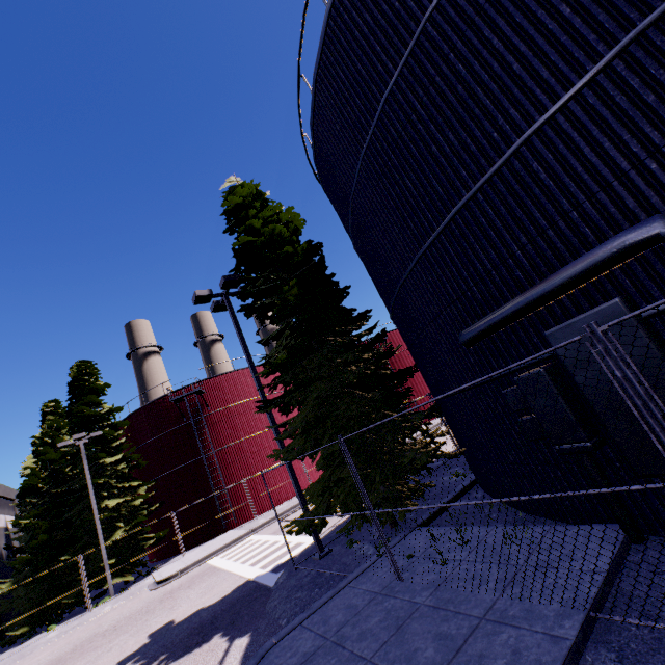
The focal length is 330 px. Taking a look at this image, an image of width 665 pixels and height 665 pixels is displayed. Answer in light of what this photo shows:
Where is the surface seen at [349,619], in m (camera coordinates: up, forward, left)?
(-5.28, 6.11, -0.31)

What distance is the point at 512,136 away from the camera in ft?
17.3

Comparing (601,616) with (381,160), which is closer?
(601,616)

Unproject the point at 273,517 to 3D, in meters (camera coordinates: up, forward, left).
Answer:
(-12.12, 21.73, 3.84)

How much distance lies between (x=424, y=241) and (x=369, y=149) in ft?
9.28

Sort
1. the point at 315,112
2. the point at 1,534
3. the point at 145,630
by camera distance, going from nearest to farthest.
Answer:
the point at 315,112, the point at 145,630, the point at 1,534

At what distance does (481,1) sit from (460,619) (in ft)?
31.1

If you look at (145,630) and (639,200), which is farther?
(145,630)

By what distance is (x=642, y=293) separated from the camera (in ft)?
14.5

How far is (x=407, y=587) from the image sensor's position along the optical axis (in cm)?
628

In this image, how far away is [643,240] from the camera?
399cm

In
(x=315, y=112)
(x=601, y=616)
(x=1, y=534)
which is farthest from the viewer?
(x=1, y=534)

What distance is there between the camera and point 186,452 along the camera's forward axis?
90.3ft

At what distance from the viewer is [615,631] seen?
3.76 metres

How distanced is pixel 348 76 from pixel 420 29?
92.5 inches

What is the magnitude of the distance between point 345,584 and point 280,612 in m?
2.11

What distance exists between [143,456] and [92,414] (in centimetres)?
584

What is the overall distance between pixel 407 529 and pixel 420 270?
693 centimetres

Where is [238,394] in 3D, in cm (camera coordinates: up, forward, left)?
(-560, 3009, 851)

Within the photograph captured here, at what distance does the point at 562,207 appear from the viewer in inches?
194

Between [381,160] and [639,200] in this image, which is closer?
[639,200]

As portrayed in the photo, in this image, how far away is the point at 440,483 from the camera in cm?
1258

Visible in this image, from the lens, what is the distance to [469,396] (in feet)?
25.6
